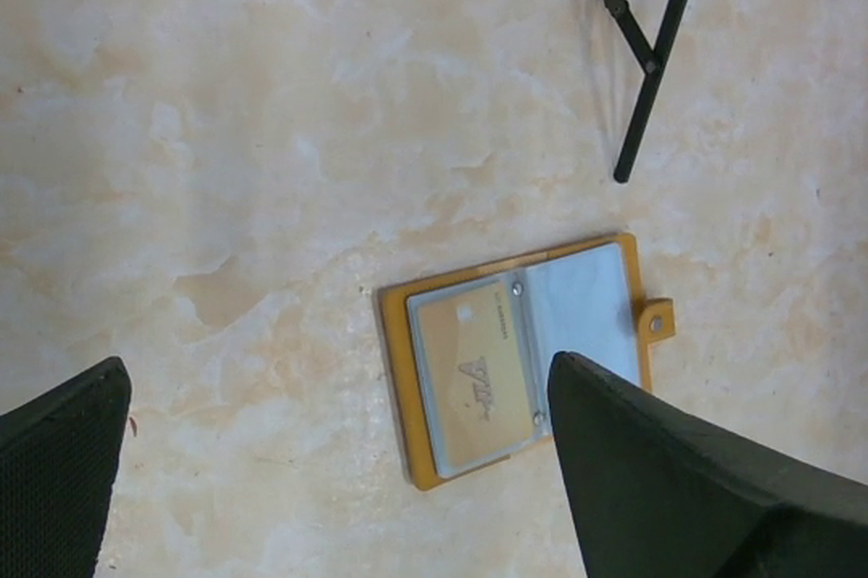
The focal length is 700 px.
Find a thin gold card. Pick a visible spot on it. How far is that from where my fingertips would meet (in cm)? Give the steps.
Where the fingertips would meet: at (343, 370), depth ≈ 14.9 cm
Thin gold card: at (466, 327), depth ≈ 35.2 cm
Ahead = object depth − fingertip depth = 35.2 − 14.9 = 20.3 cm
Right of the fingertips ≈ 6.2 cm
Down from the fingertips ≈ 0.5 cm
Total distance = √(ahead² + right² + down²) = √(20.3² + 6.2² + 0.5²) = 21.2 cm
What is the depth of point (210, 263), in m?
0.31
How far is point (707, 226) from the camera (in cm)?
42.4
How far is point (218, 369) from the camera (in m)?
0.32
